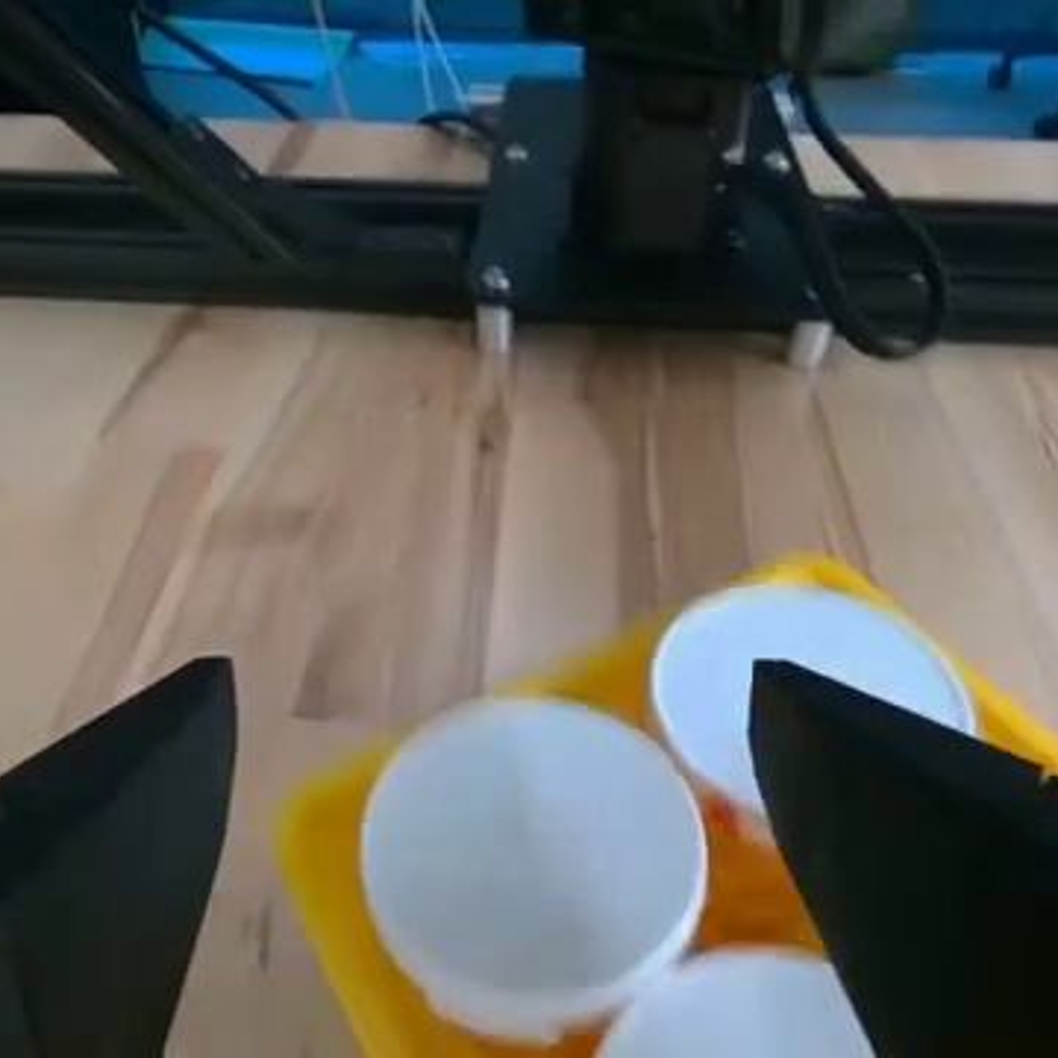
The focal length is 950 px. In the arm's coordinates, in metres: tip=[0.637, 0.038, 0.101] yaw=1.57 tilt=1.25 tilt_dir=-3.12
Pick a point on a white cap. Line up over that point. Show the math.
White cap: pixel (768, 621)
Spot straight below the gripper: (508, 813)
Offset right in the picture ≈ 0.043 m
Offset up in the picture ≈ 0.033 m
Picture right, in the arm's axes = (cos(yaw), sin(yaw)) = (cos(1.57), sin(1.57)) = (0.001, 1.000)
Picture up, in the arm's axes = (-sin(yaw), cos(yaw)) = (-1.000, 0.001)
Move = offset right × picture right + offset up × picture up = 0.043 × (0.001, 1.000) + 0.033 × (-1.000, 0.001) = (-0.033, 0.043) m
Goal = tip + move = (0.637, 0.038) + (-0.033, 0.043) = (0.604, 0.081) m
Distance to move = √((-0.033)² + 0.043²) = 0.054 m
Lined up before moving (within 0.02 m)? 0.054 ≥ 0.02, so no
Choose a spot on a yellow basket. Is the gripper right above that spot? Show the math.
Yellow basket: pixel (330, 915)
Spot straight below the gripper: (508, 813)
Offset right in the picture ≈ -0.024 m
Offset up in the picture ≈ -0.009 m
Picture right, in the arm's axes = (cos(yaw), sin(yaw)) = (cos(1.57), sin(1.57)) = (0.001, 1.000)
Picture up, in the arm's axes = (-sin(yaw), cos(yaw)) = (-1.000, 0.001)
Move = offset right × picture right + offset up × picture up = -0.024 × (0.001, 1.000) + (-0.009) × (-1.000, 0.001) = (0.009, -0.024) m
Goal = tip + move = (0.637, 0.038) + (0.009, -0.024) = (0.646, 0.014) m
Distance to move = √(0.009² + (-0.024)²) = 0.026 m
Lined up (within 0.02 m)? 0.026 ≥ 0.02, so no
